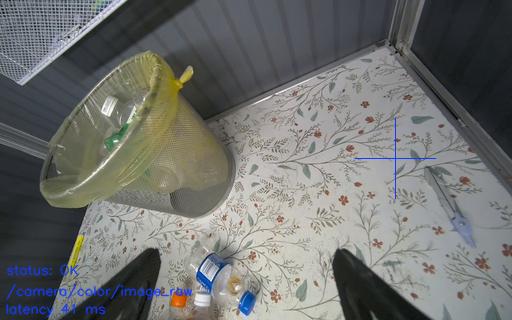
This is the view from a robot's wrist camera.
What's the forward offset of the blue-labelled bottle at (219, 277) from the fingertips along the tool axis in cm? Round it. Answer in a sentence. The approach depth from the fingertips to the blue-labelled bottle at (219, 277) is about 14 cm.
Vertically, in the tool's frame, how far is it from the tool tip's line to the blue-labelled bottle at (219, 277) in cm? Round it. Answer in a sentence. To bring the jaws onto the blue-labelled bottle at (219, 277) vertically in the wrist view, the gripper should travel 24 cm down.
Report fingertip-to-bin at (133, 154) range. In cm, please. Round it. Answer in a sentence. The Euclidean distance from the gripper fingertips to the bin at (133, 154) is 21 cm.
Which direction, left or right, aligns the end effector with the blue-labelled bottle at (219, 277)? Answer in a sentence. To center on the blue-labelled bottle at (219, 277), the arm must translate left.
